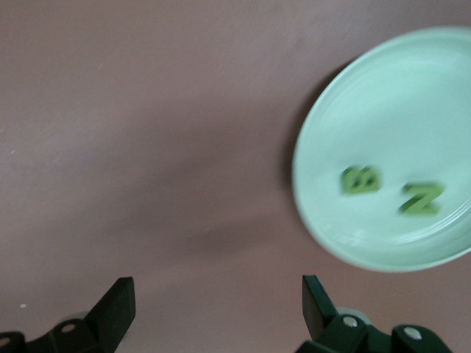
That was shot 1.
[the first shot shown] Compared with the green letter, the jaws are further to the left in the image.
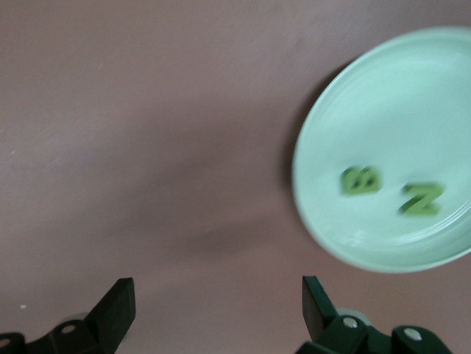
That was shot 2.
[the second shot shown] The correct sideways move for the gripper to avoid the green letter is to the left.
